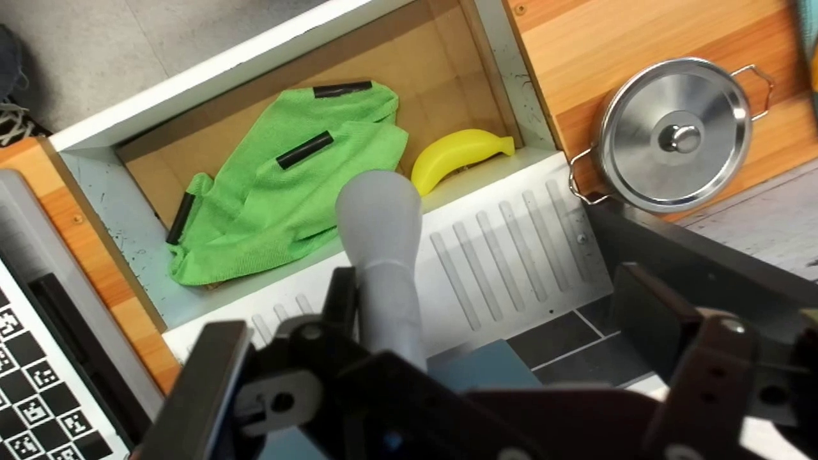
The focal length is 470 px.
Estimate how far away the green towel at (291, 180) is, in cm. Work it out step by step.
Real size ≈ 24.6 cm
Edges: (182, 285), (388, 88)
Size in the image = √((388 - 182)² + (285 - 88)²) = 285 px
Depth = focal length · real size / size in the image = 470 · 24.6 / 285 = 40.6 cm
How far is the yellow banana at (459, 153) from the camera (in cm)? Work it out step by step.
Real size ≈ 3.2 cm
Edges: (450, 134), (466, 167)
Size in the image = √((466 - 450)² + (167 - 134)²) = 37 px
Depth = focal length · real size / size in the image = 470 · 3.2 / 37 = 40.6 cm
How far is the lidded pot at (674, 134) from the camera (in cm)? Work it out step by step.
Real size ≈ 10.1 cm
Edges: (594, 124), (749, 144)
Size in the image = √((749 - 594)² + (144 - 124)²) = 156 px
Depth = focal length · real size / size in the image = 470 · 10.1 / 156 = 30.4 cm
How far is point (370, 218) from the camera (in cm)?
18.7
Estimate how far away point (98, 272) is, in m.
0.34
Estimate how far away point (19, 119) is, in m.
0.77
